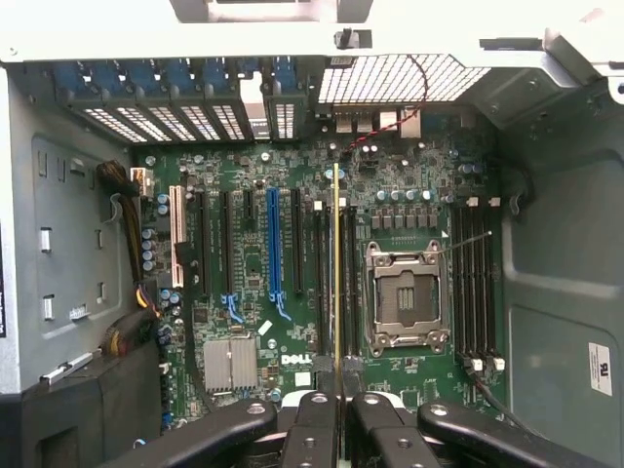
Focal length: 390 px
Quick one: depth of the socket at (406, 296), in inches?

It's 13.5 in away.

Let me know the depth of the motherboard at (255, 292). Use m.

Maybe 0.338 m.

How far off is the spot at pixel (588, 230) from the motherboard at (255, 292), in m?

I'd say 0.254 m.

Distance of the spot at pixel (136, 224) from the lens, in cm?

The camera is 32.1 cm from the spot at pixel (136, 224).

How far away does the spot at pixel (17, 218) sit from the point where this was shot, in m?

Somewhere near 0.190 m.

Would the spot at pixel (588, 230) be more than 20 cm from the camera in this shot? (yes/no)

yes

